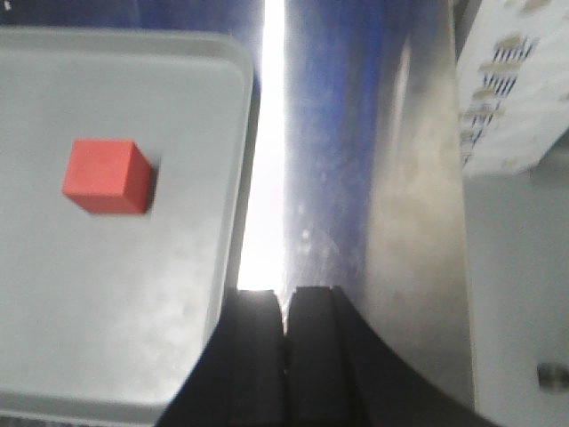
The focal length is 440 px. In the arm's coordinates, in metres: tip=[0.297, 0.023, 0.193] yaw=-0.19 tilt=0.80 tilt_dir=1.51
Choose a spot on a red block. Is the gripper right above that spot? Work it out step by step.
Red block: pixel (108, 175)
Spot straight below the gripper: (285, 308)
Gap right in the image ≈ -0.109 m
Gap up in the image ≈ 0.090 m
Image right, in the arm's axes = (cos(yaw), sin(yaw)) = (cos(-0.19), sin(-0.19)) = (0.982, -0.189)
Image up, in the arm's axes = (-sin(yaw), cos(yaw)) = (0.189, 0.982)
Move = gap right * image right + gap up * image up = -0.109 * (0.982, -0.189) + 0.090 * (0.189, 0.982) = (-0.090, 0.109) m
Goal = tip + move = (0.297, 0.023) + (-0.090, 0.109) = (0.207, 0.132) m
Length of the move = sqrt((-0.090)^2 + 0.109^2) = 0.141 m
Lined up (within 0.02 m)? 0.141 >= 0.02, so no
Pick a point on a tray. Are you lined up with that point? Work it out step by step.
Tray: pixel (111, 297)
Spot straight below the gripper: (285, 308)
Gap right in the image ≈ -0.115 m
Gap up in the image ≈ 0.030 m
Image right, in the arm's axes = (cos(yaw), sin(yaw)) = (cos(-0.19), sin(-0.19)) = (0.982, -0.189)
Image up, in the arm's axes = (-sin(yaw), cos(yaw)) = (0.189, 0.982)
Move = gap right * image right + gap up * image up = -0.115 * (0.982, -0.189) + 0.030 * (0.189, 0.982) = (-0.107, 0.051) m
Goal = tip + move = (0.297, 0.023) + (-0.107, 0.051) = (0.190, 0.074) m
Length of the move = sqrt((-0.107)^2 + 0.051^2) = 0.119 m
Lined up (within 0.02 m)? 0.119 >= 0.02, so no
